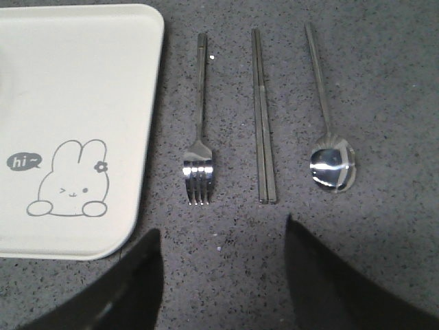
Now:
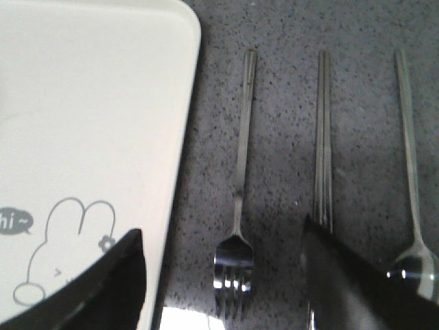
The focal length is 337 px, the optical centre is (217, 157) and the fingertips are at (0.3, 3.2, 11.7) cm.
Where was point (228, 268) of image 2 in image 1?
[194, 163]
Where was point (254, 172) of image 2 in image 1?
[211, 109]
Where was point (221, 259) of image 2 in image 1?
[189, 158]
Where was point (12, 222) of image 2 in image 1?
[24, 162]
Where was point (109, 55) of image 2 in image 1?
[95, 47]
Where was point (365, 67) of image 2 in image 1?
[285, 36]
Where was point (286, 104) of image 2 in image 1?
[230, 65]
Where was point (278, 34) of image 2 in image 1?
[221, 22]
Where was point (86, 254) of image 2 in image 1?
[84, 175]
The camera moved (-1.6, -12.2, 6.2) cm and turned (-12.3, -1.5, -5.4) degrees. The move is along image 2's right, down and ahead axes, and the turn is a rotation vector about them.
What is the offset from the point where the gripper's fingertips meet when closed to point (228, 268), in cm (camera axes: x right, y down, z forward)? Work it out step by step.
Same point in image 1: (194, 163)
Lens distortion: small
Without the rotation = (194, 163) rotated by (12.3, 1.5, 5.4) degrees = (205, 88)
Parallax in y = 88 - 268 = -180 px
Pixels from centre = 88 - 157 = -69 px
Depth = (focal length · move down - pixels from centre · move ahead) / parallax = (337 · (-12.2) - (-69) · 6.2) / (-180) = (-4111.4 - (-427.8)) / (-180) = -3683.6 / (-180) = 20.5 cm
Right of the camera = (x - centre x) · depth / focal length = (228 - 217) · 20.5 / 337 = 0.7 cm
Down from the camera = (y - centre y) · depth / focal length = (268 - 157) · 20.5 / 337 = 6.8 cm
From the fingertips = (right, down, depth) - fingertips = (0.7, 6.8, 20.5) - (0.3, 3.2, 11.7) = (0.4, 3.6, 8.8) cm
Between the fingers? no
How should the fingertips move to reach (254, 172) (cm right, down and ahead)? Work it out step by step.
Same point in image 1: (211, 109)
Lens distortion: small
Without the rotation = (211, 109) rotated by (12.3, 1.5, 5.4) degrees = (228, 32)
Parallax in y = 32 - 172 = -140 px
Pixels from centre = 32 - 157 = -125 px
Depth = (focal length · move down - pixels from centre · move ahead) / parallax = (337 · (-12.2) - (-125) · 6.2) / (-140) = (-4111.4 - (-775)) / (-140) = -3336.4 / (-140) = 23.8 cm
Right of the camera = (x - centre x) · depth / focal length = (254 - 217) · 23.8 / 337 = 2.6 cm
Down from the camera = (y - centre y) · depth / focal length = (172 - 157) · 23.8 / 337 = 1.1 cm
From the fingertips = (right, down, depth) - fingertips = (2.6, 1.1, 23.8) - (0.3, 3.2, 11.7) = (2.3, -2.1, 12.1) cm
Between the fingers? no
